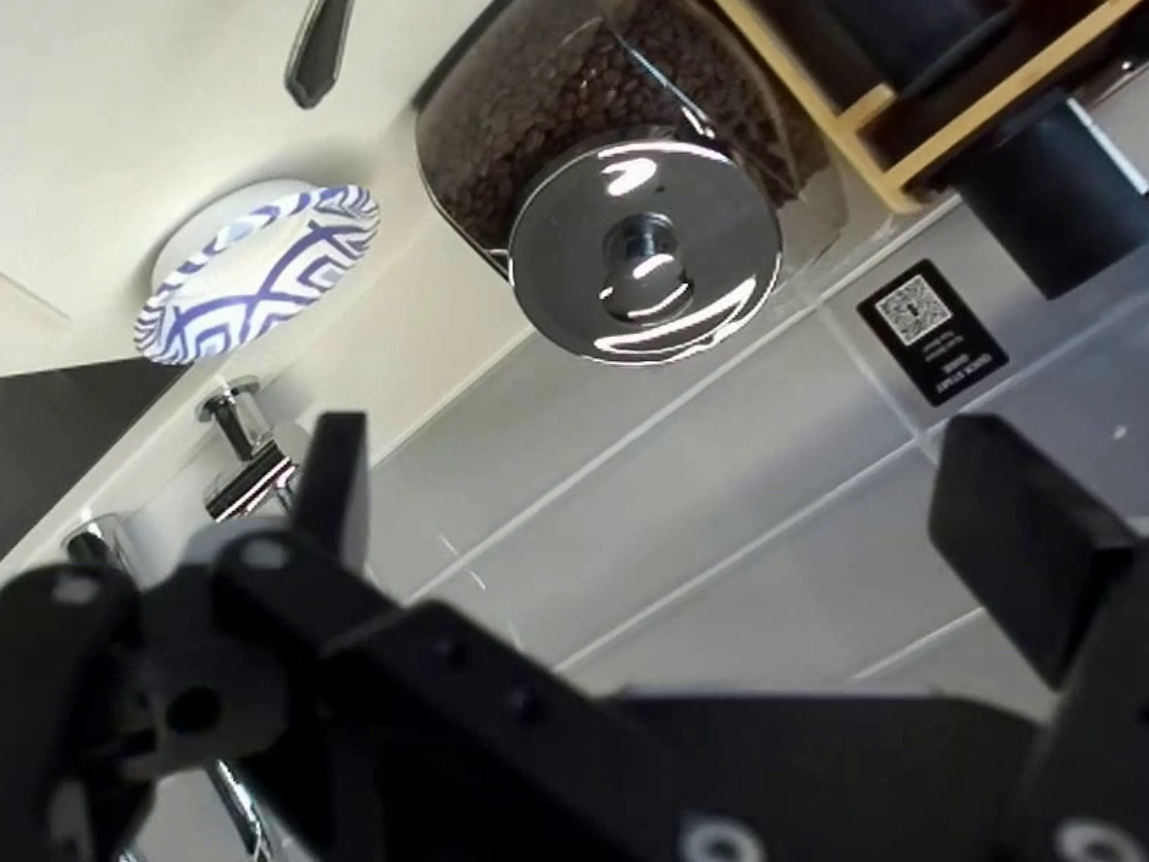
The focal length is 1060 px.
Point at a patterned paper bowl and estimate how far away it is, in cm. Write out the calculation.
Pixel: (272, 245)
Endpoints: (135, 327), (369, 194)
Size in pixels = √((369 − 135)² + (327 − 194)²) = 269 px
Real size ≈ 14.0 cm
Depth = focal length × real size ÷ size in pixels = 1060 × 14.0 ÷ 269 = 55.2 cm
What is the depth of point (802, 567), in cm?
68.9
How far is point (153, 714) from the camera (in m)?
0.112
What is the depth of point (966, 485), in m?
0.152
